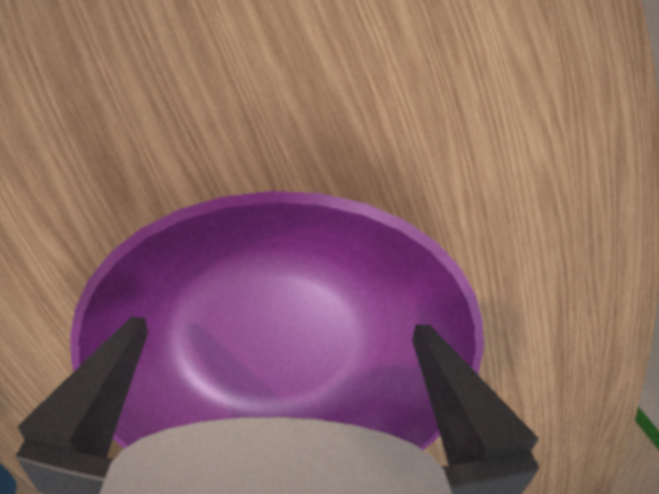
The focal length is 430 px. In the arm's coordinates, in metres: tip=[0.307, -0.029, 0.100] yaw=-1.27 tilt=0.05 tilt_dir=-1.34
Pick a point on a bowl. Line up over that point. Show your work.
Bowl: at (278, 315)
Where the gripper would land: (278, 292)
Offset right in the image ≈ 0.000 m
Offset up in the image ≈ -0.010 m
Image right, in the arm's axes = (cos(yaw), sin(yaw)) = (cos(-1.27), sin(-1.27)) = (0.296, -0.955)
Image up, in the arm's axes = (-sin(yaw), cos(yaw)) = (0.955, 0.296)
Move = offset right × image right + offset up × image up = 0.000 × (0.296, -0.955) + (-0.010) × (0.955, 0.296) = (-0.010, -0.003) m
New position = tip + move = (0.307, -0.029) + (-0.010, -0.003) = (0.297, -0.032) m
Length of the move = √((-0.010)² + (-0.003)²) = 0.010 m
Lined up to begin with (within 0.02 m)? 0.010 < 0.02, so yes
